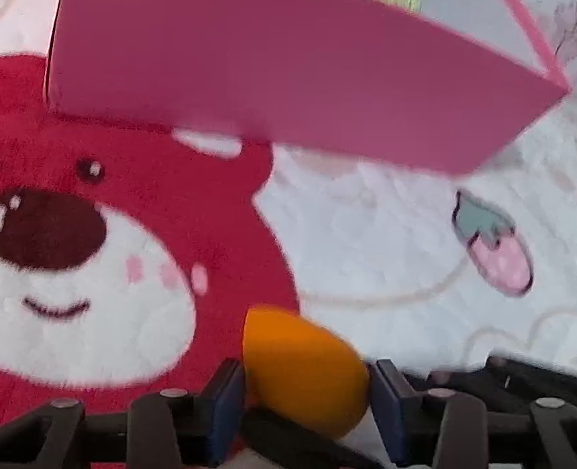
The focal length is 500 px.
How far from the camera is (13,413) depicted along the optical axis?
0.165 metres

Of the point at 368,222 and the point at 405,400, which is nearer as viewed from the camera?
the point at 405,400

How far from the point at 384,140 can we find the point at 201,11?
0.159 meters

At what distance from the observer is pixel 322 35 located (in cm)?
23.2

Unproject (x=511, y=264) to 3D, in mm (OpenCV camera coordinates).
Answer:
(168, 21, 353)

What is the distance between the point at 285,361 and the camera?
16.6 cm

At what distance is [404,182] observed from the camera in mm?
348

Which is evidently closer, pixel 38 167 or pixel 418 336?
pixel 38 167

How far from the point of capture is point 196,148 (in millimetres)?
276

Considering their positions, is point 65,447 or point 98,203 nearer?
point 65,447

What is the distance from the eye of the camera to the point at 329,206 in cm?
30.3

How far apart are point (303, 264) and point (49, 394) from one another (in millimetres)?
148

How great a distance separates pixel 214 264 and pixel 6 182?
11.1cm

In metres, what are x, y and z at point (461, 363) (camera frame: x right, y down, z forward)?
(0.104, 0.077, 0.283)

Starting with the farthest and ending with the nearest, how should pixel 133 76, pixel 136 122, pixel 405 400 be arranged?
1. pixel 136 122
2. pixel 133 76
3. pixel 405 400

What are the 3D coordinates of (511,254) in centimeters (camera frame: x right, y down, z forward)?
(17.1, 1.4, 35.9)

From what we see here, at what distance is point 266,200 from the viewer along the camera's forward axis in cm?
28.3

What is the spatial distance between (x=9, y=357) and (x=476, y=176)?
1.171 ft

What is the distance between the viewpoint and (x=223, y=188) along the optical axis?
0.272 m

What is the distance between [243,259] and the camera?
10.07 inches

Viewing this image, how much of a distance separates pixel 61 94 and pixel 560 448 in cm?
25.5

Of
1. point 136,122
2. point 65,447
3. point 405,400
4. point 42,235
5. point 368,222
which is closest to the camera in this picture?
point 65,447

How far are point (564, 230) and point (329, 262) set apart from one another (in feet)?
0.884
